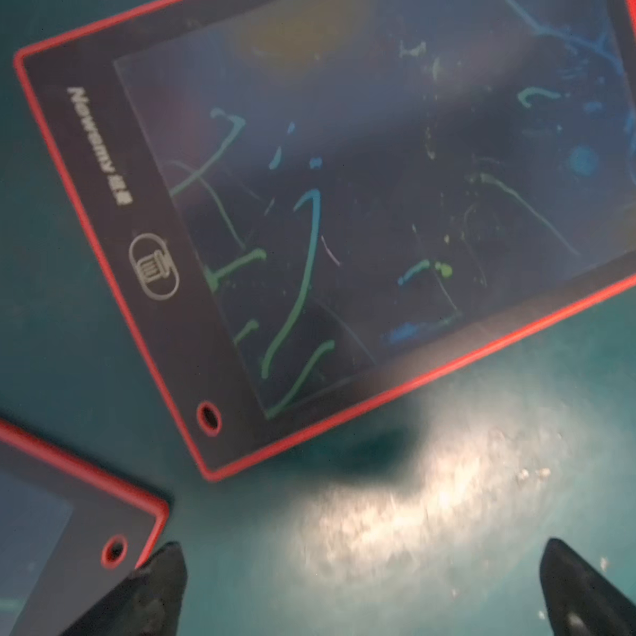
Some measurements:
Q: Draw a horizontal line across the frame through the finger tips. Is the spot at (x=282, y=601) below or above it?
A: The spot at (x=282, y=601) appears below the finger tips in the frame.
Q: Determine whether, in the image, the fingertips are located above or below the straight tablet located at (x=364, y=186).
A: In the image, the fingertips are below the straight tablet located at (x=364, y=186).
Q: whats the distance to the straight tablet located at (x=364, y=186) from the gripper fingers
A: The straight tablet located at (x=364, y=186) is 0.107 m away.
